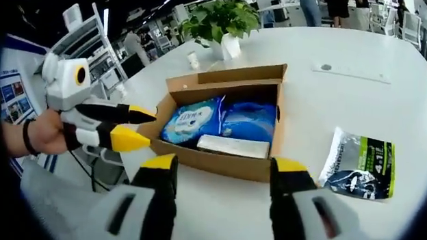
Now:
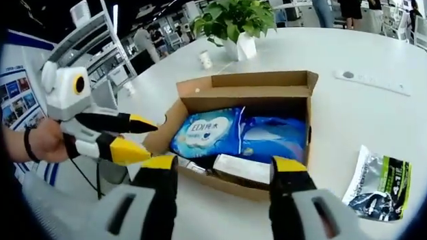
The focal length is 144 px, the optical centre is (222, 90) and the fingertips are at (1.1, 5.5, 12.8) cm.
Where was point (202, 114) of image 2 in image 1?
[189, 106]
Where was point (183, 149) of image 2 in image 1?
[172, 136]
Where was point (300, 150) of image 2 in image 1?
[271, 128]
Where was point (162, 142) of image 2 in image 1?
[154, 132]
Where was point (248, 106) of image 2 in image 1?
[227, 95]
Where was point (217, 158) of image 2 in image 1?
[200, 138]
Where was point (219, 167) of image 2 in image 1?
[202, 145]
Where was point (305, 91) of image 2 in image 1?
[279, 80]
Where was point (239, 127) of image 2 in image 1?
[219, 112]
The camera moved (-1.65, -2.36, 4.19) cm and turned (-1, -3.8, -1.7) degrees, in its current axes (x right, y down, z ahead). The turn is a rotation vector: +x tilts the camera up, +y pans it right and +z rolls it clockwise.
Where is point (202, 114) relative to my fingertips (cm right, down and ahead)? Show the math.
In image 1: (189, 106)
Lens distortion: small
With the camera's turn undone = (189, 106) rotated by (1, 3.8, 1.7) degrees = (199, 102)
Parallax in y = 102 - 114 = -12 px
Pixels from centre = 102 - 90 = 12 px
Depth = (focal length * move down - pixels from centre * move ahead) / parallax = (144 * (-2.36) - 12 * 4.19) / (-12) = (-339.84 - 50.28) / (-12) = -390.12 / (-12) = 32.5 cm
Right of the camera = (x - centre x) * depth / focal length = (202 - 222) * 32.5 / 144 = -4.5 cm
Down from the camera = (y - centre y) * depth / focal length = (114 - 90) * 32.5 / 144 = 5.4 cm
From the fingertips = (right, down, depth) - fingertips = (-4.5, 5.4, 32.5) - (1.1, 5.5, 12.8) = (-5.6, -0.1, 19.7) cm
If I closed now, would that point be between the fingertips? no
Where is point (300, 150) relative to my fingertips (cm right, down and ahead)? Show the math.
In image 1: (271, 128)
Lens distortion: too large to triangulate
Depth ~ 16.6 cm
Right of the camera ~ 10.6 cm
Down from the camera ~ 8.3 cm
From the fingertips = (right, down, depth) - fingertips = (10.6, 8.3, 16.6) - (1.1, 5.5, 12.8) = (9.5, 2.8, 3.8) cm
If I closed now, would that point be between the fingertips? no
